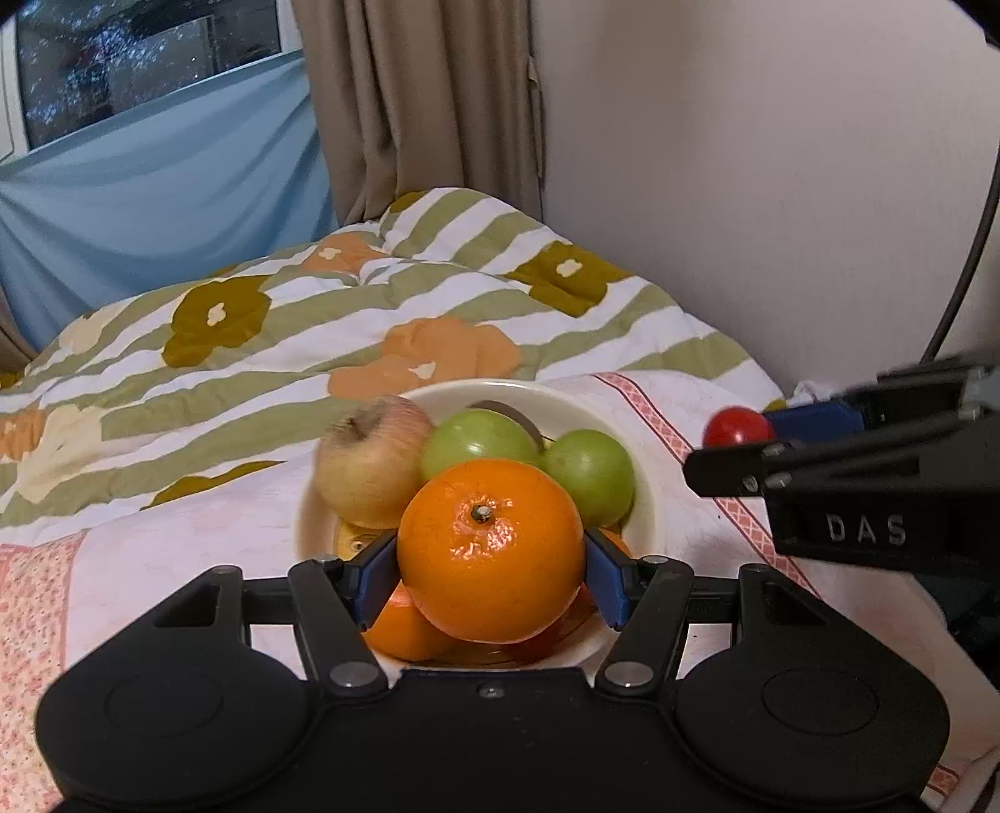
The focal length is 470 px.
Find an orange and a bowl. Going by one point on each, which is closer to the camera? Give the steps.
Orange: at (491, 537), depth ≈ 12.2 cm
Bowl: at (320, 531), depth ≈ 24.1 cm
Depths: 12.2 < 24.1
Answer: orange
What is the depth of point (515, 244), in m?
0.929
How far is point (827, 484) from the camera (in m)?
0.080
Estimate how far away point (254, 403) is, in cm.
62.4
